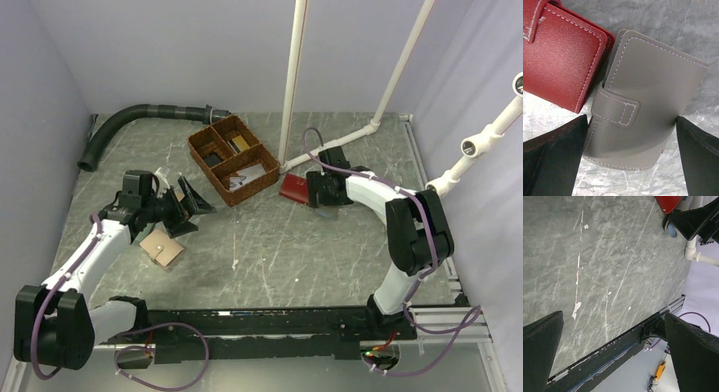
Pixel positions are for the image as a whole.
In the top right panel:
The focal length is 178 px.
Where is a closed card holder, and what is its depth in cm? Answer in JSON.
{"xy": [647, 81], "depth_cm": 12.1}
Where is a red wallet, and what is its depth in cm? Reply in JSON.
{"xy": [531, 45], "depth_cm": 11.2}
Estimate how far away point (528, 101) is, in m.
0.160
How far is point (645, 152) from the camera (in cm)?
14.7
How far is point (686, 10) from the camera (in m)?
0.135
